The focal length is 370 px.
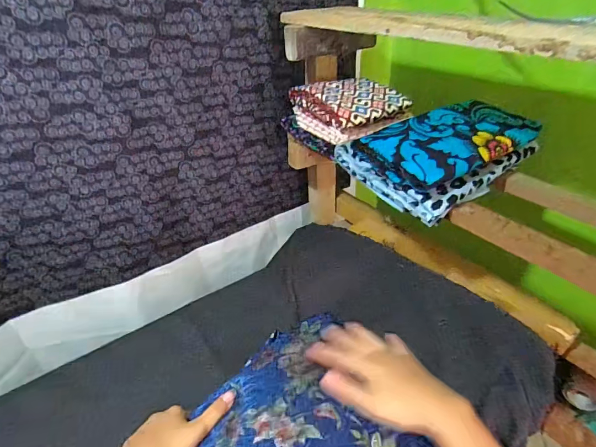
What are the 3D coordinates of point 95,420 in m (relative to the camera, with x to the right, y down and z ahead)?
(-0.281, 0.272, 0.506)

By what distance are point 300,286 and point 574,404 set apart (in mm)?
561

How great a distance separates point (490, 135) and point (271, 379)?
46.4cm

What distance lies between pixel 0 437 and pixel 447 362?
2.040 feet

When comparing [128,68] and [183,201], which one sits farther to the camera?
[183,201]

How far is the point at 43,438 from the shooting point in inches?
19.11

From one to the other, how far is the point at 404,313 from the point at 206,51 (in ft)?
1.909

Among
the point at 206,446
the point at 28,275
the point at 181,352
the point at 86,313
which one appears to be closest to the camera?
the point at 206,446

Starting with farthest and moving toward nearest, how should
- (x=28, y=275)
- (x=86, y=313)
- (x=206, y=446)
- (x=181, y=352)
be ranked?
(x=86, y=313) → (x=28, y=275) → (x=181, y=352) → (x=206, y=446)

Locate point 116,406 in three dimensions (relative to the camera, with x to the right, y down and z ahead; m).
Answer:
(-0.258, 0.260, 0.519)

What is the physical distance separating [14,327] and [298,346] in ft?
1.895

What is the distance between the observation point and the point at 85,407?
516 mm

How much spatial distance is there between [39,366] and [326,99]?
0.759 meters

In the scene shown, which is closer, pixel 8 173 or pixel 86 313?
pixel 8 173

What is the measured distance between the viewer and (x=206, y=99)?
0.702m

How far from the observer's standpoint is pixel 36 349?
721mm

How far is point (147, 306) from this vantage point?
833mm

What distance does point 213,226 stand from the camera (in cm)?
84.1

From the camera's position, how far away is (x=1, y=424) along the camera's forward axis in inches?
19.29

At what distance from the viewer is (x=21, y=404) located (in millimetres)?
509

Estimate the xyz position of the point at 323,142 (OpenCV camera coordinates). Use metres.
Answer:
(0.046, -0.143, 0.649)

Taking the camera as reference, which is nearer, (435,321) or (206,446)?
(206,446)

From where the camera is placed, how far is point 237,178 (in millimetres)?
820
